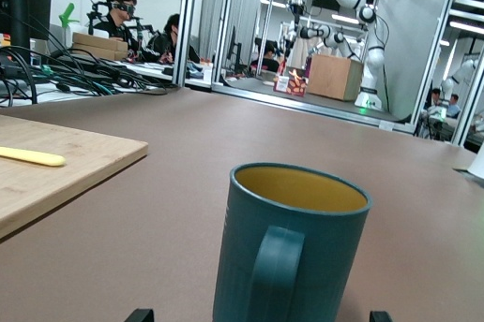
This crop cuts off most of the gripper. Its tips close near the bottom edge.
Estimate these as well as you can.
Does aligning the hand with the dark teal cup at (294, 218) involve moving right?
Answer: yep
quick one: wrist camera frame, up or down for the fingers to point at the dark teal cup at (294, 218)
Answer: Up in the wrist-cam view.
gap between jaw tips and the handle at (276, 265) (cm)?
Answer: Close to 3.1 cm.
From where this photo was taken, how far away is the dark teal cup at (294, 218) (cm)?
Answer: Roughly 16.4 cm.
